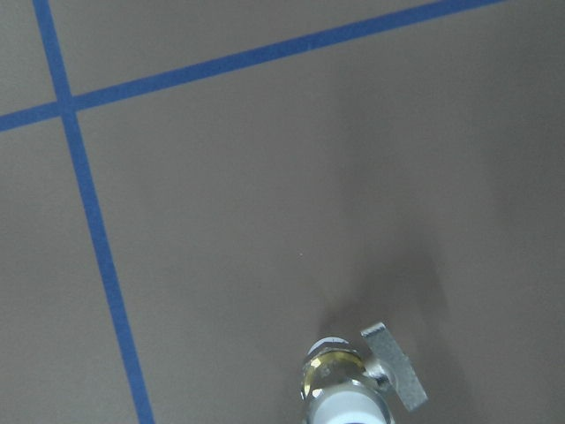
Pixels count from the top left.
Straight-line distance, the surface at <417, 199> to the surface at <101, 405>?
0.233 m

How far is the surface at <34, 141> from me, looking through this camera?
0.251 m

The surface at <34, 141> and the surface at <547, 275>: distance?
0.326 m

